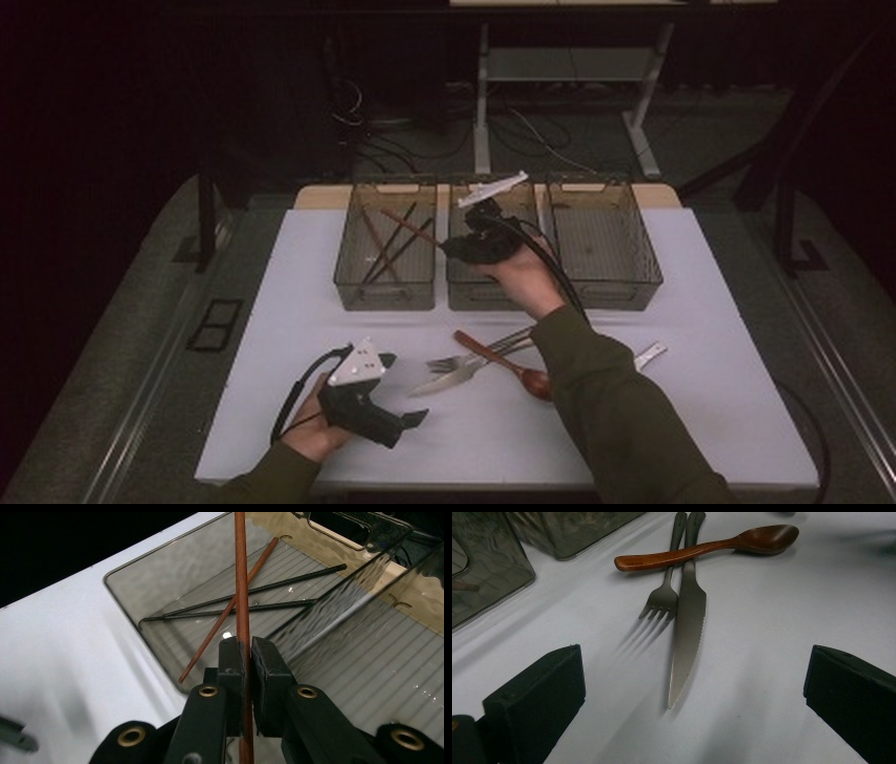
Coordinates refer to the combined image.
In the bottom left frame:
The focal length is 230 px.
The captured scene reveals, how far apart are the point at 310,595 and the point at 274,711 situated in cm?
23.1

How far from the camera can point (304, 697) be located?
0.07m

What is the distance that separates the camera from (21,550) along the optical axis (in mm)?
365

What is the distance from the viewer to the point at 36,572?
0.39 metres

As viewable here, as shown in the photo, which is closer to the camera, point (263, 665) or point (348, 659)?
point (263, 665)

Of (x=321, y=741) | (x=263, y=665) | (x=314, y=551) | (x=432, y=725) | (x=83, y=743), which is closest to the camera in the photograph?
(x=321, y=741)

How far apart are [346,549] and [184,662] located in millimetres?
236

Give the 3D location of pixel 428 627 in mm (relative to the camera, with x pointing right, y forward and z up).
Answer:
(214, 235, 10)

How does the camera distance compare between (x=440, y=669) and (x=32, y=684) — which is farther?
(x=32, y=684)

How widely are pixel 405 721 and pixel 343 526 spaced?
21.4 centimetres

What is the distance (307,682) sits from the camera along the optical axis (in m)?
0.22

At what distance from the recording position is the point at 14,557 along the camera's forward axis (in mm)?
365

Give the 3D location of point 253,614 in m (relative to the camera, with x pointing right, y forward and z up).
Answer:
(0.038, 0.267, 0.028)

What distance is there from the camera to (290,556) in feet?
1.03

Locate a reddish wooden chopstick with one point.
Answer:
[242, 575]

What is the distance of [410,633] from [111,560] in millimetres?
406

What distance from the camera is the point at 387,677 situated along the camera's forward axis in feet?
0.69

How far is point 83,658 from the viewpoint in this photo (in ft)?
0.86
